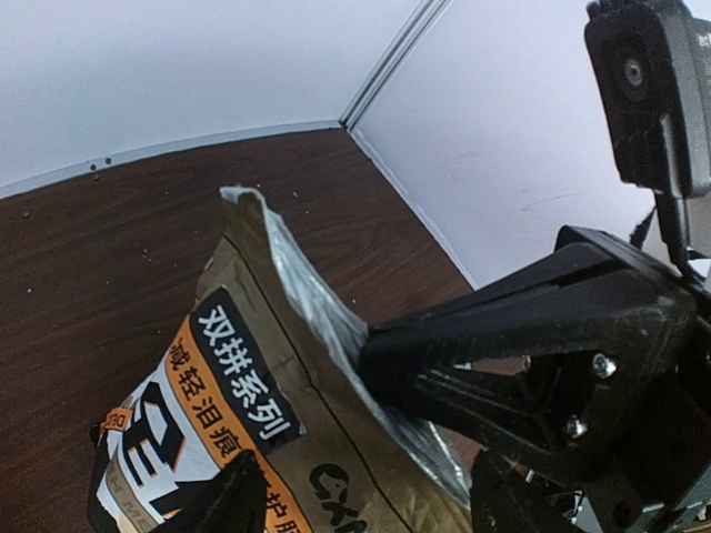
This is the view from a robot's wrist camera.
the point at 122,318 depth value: 32.8 cm
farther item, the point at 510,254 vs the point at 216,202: the point at 510,254
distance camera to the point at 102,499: 13.1 cm
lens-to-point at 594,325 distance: 7.4 cm
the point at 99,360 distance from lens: 29.5 cm
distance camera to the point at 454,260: 72.5 cm
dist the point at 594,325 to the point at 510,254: 62.7 cm
